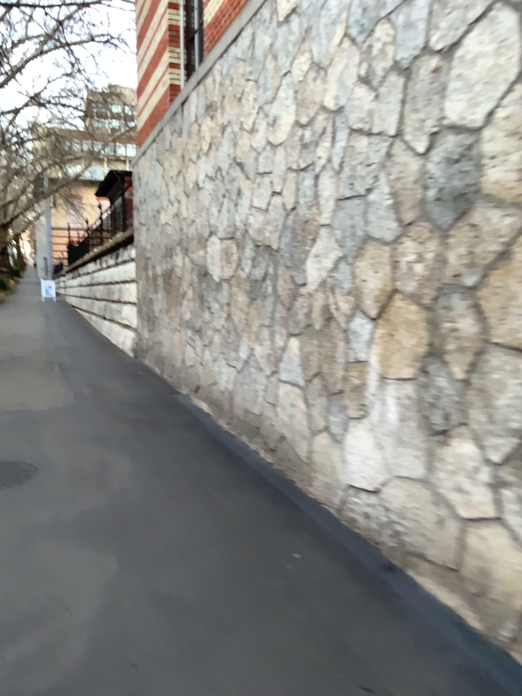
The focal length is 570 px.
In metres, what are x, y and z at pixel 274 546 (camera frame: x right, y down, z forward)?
(0.08, 1.17, 3.27)

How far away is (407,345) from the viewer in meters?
2.91

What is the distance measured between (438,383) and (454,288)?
0.46 metres

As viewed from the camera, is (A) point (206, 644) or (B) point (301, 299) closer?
(A) point (206, 644)

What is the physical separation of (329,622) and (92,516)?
72.2 inches

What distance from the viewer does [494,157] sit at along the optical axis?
2.30 meters

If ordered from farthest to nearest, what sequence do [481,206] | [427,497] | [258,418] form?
1. [258,418]
2. [427,497]
3. [481,206]

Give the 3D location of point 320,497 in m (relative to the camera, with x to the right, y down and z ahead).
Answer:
(0.41, 1.07, 3.90)

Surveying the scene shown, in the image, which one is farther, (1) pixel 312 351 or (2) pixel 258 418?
(2) pixel 258 418

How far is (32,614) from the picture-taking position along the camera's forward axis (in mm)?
2666

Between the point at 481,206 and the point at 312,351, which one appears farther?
the point at 312,351

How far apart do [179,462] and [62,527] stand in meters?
1.32

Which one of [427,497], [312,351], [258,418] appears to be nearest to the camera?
[427,497]

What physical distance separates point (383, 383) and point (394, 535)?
81 centimetres

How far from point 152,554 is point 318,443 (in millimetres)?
1322

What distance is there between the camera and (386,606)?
265 cm

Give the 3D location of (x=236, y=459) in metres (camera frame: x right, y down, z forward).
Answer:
(-0.20, 1.00, 4.84)

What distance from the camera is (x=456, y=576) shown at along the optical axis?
259 centimetres

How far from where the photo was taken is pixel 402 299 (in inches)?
115

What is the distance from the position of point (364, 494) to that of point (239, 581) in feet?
2.98

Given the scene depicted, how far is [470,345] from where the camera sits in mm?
2463

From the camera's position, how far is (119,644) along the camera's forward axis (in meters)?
2.42

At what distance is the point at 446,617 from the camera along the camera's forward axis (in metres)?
2.54
